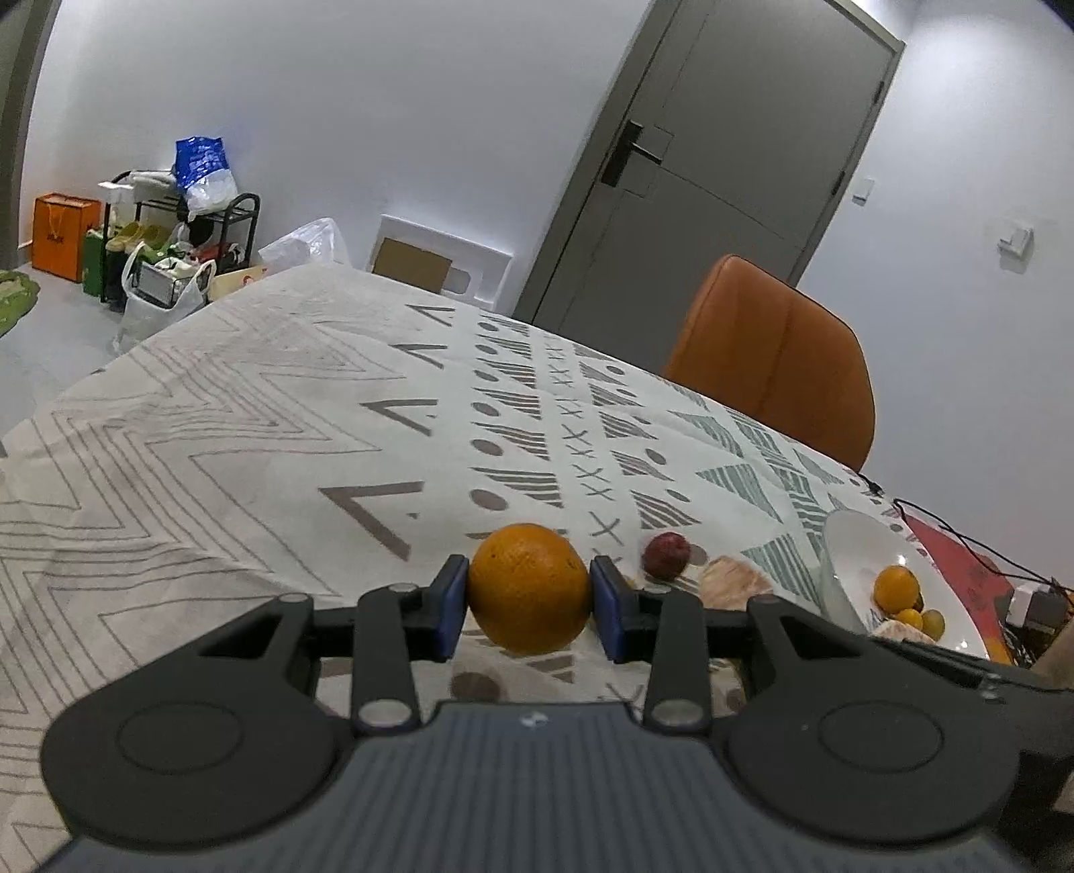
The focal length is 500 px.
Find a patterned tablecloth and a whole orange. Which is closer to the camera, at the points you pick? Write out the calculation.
Patterned tablecloth: at (269, 417), depth ≈ 22.7 cm
Whole orange: at (529, 588), depth ≈ 12.3 cm
Compare the depths: 12.3 < 22.7
Answer: whole orange
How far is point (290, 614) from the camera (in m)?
0.08
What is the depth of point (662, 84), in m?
1.25
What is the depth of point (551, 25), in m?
1.15
